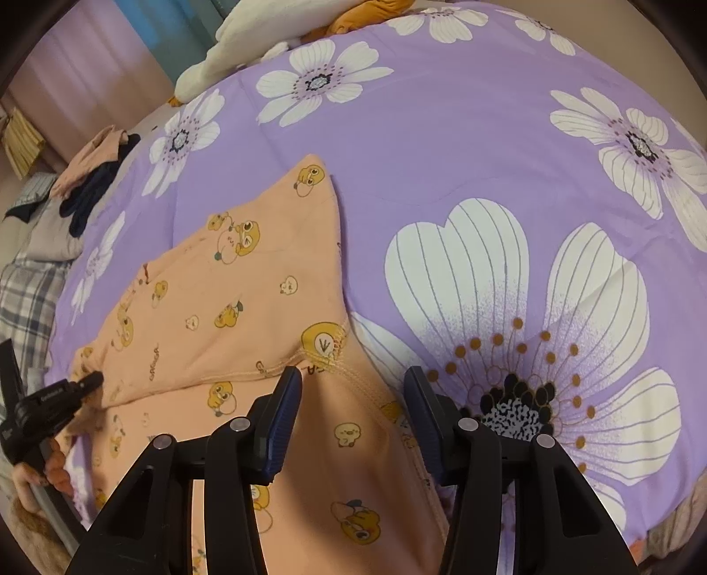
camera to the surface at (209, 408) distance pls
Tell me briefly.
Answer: The surface at (209, 408) appears at a camera distance of 14.7 centimeters.
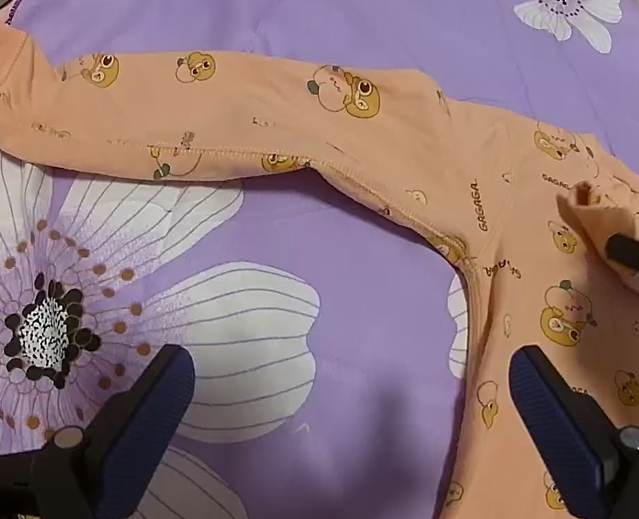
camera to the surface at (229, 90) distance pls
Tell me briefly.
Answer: The surface at (229, 90) appears at a camera distance of 23.9 centimeters.
